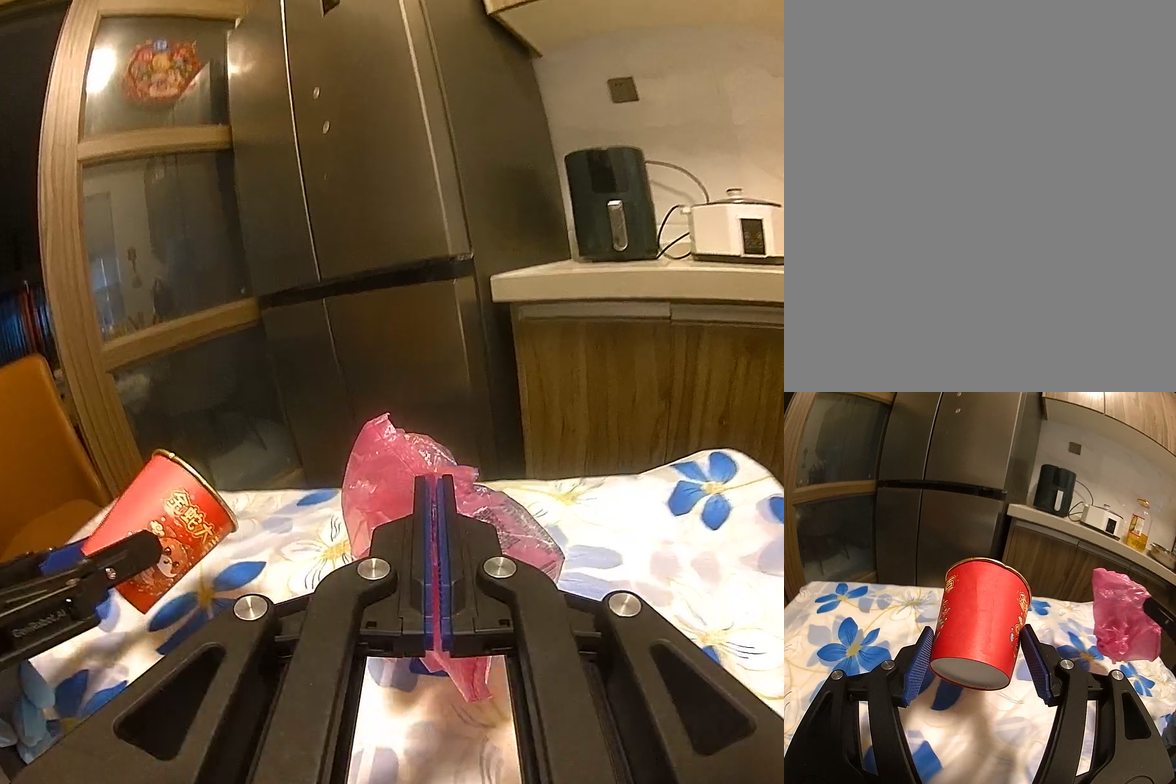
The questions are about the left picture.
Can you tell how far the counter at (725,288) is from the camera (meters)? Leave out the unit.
0.451
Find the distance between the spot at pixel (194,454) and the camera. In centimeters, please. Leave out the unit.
111.1
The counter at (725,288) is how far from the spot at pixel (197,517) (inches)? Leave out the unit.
28.4
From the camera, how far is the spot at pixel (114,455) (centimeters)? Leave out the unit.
88.6
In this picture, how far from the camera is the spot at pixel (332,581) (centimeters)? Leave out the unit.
7.7
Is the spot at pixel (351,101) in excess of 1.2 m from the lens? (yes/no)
No.
